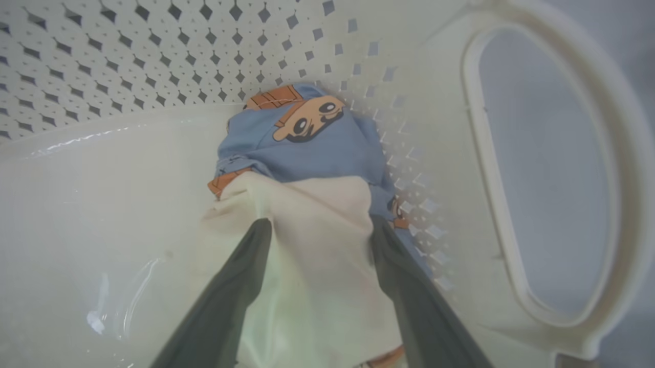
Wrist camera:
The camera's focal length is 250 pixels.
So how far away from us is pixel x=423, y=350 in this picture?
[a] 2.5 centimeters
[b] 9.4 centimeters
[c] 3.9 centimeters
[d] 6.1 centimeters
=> [d]
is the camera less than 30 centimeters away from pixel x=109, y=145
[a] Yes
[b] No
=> [a]
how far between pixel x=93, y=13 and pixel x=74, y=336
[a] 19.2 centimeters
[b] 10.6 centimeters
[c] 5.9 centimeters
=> [a]
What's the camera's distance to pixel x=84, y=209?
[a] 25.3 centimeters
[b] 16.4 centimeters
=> [b]
